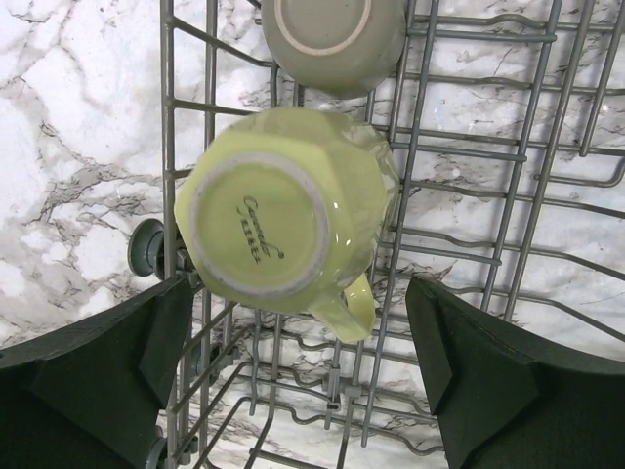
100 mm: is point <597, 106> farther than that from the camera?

yes

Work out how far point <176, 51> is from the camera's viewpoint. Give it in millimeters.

Depth: 236 mm.

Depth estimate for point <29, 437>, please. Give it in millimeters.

Point <29, 437> sits about 68 mm away.

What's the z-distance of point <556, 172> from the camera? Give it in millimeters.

208 mm from the camera.

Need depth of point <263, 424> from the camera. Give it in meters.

Around 0.296 m.

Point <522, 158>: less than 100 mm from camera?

no

